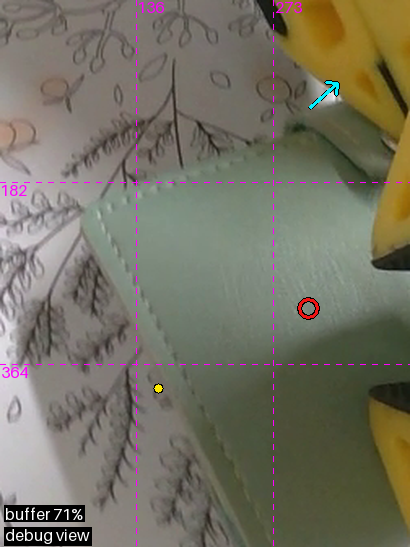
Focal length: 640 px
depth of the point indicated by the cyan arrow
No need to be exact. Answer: 5 in
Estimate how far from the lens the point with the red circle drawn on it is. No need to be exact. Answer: 4 in
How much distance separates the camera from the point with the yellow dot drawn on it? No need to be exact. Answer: 5 in
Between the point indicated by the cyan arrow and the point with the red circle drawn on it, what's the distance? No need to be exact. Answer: 2 in
